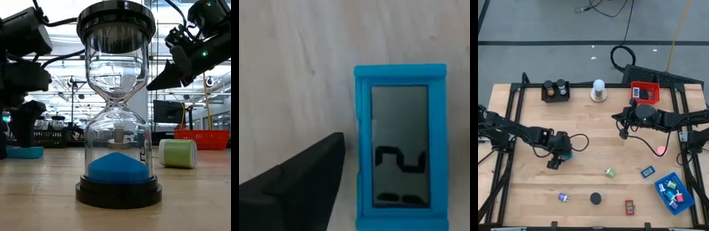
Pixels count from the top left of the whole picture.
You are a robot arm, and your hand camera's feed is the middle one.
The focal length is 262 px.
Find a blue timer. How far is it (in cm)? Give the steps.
Position in the image: (401, 147)
Edges: (359, 148), (446, 148)
Apparent size = 446 − 359 = 87 px
Real size ≈ 3.1 cm
Depth = focal length × real size ÷ apparent size = 262 × 3.1 ÷ 87 = 9.3 cm
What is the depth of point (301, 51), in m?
0.11
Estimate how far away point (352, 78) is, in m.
0.11
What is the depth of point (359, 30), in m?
0.11
